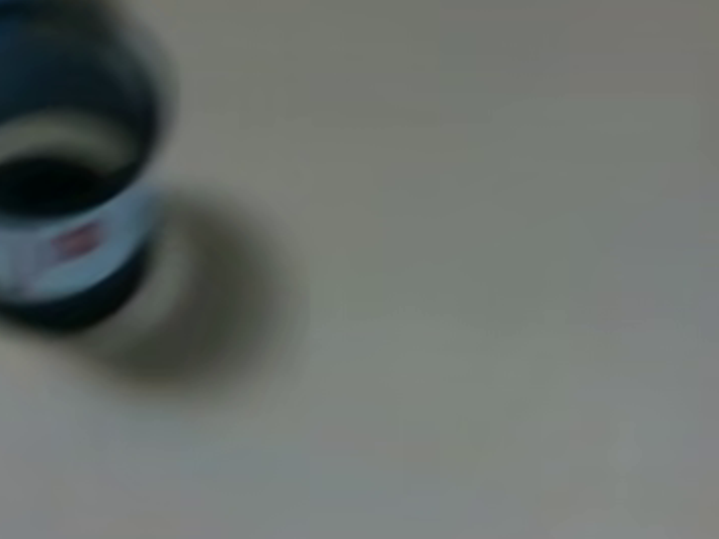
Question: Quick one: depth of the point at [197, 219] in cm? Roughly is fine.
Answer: 50

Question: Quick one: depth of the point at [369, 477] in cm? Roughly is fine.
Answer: 46

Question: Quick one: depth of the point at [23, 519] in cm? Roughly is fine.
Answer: 43

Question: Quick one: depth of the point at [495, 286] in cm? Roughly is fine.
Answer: 50

